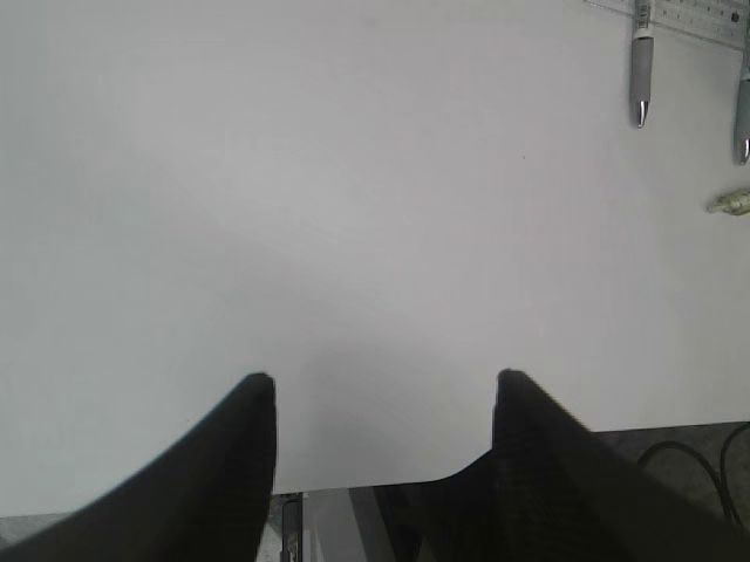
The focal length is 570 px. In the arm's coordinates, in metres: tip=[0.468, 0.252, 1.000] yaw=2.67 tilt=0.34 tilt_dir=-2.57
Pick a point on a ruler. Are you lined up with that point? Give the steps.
Ruler: at (717, 22)
Where the gripper would land: (314, 284)
Offset right in the image ≈ 0.263 m
Offset up in the image ≈ 0.169 m
Image right, in the arm's axes = (cos(yaw), sin(yaw)) = (cos(2.67), sin(2.67)) = (-0.891, 0.454)
Image up, in the arm's axes = (-sin(yaw), cos(yaw)) = (-0.454, -0.891)
Move = offset right · image right + offset up · image up = 0.263 · (-0.891, 0.454) + 0.169 · (-0.454, -0.891) = (-0.311, -0.031) m
Target = tip + move = (0.468, 0.252) + (-0.311, -0.031) = (0.157, 0.221) m
Distance to move = √((-0.311)² + (-0.031)²) = 0.313 m
Lined up (within 0.02 m)? 0.313 ≥ 0.02, so no
